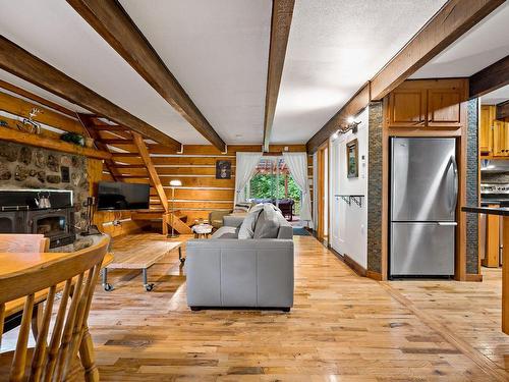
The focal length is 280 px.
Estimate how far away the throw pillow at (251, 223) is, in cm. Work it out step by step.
Edges: (256, 205), (243, 239)
True size ≈ 41.6 cm
Apparent size = √((256 − 243)² + (239 − 205)²) = 36 px
Distance from the camera = focal length × true size / apparent size = 280 × 41.6 / 36 = 323.6 cm
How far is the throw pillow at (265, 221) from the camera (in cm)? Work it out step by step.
Edges: (267, 203), (267, 238)
True size ≈ 36.1 cm
Apparent size = 238 − 203 = 35 px
Distance from the camera = focal length × true size / apparent size = 280 × 36.1 / 35 = 288.8 cm
